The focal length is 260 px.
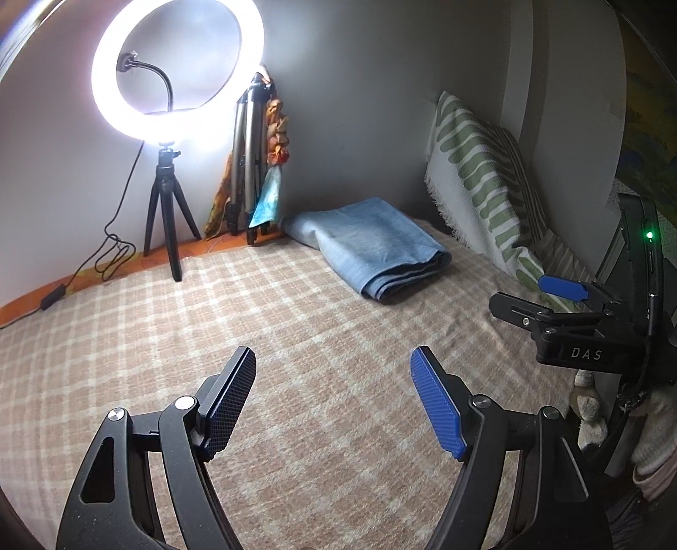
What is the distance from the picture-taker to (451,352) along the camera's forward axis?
0.958ft

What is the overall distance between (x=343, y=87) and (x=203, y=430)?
56.1cm

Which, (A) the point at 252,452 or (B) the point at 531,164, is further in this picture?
(B) the point at 531,164

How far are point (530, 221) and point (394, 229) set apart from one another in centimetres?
63.2

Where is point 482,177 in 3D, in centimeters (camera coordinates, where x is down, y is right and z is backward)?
(-26.1, 37.3, -54.7)

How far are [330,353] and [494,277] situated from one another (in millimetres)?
411

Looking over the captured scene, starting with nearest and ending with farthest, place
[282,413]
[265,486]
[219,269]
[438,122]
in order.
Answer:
1. [265,486]
2. [282,413]
3. [219,269]
4. [438,122]

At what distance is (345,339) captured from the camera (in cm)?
29.1

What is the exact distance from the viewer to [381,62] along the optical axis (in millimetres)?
417

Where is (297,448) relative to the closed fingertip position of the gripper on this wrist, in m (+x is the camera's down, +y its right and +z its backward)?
(0.102, -0.030, -0.051)

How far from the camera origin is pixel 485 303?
39.3 cm

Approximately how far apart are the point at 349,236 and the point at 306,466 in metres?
0.356

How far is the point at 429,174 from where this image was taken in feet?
2.096

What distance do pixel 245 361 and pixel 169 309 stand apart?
0.828ft

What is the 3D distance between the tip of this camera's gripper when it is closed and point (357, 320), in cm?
19.1

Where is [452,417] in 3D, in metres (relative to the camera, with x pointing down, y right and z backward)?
(0.042, 0.037, -0.067)

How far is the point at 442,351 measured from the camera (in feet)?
0.960

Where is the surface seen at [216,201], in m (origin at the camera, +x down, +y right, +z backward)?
(-0.140, -0.208, -0.410)

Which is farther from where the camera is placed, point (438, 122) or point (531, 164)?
point (531, 164)

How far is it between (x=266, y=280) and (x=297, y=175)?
246 mm

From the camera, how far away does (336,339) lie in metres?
0.289

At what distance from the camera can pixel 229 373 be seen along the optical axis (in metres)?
0.087

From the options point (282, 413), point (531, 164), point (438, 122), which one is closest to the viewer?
point (282, 413)

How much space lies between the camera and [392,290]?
36.5 cm

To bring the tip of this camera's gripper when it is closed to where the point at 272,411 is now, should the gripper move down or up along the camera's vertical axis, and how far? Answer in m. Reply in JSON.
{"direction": "down", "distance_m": 0.080}

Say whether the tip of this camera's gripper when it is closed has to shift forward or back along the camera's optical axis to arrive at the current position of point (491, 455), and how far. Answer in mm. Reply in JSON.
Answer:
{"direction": "back", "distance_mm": 83}

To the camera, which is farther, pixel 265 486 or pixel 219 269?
pixel 219 269
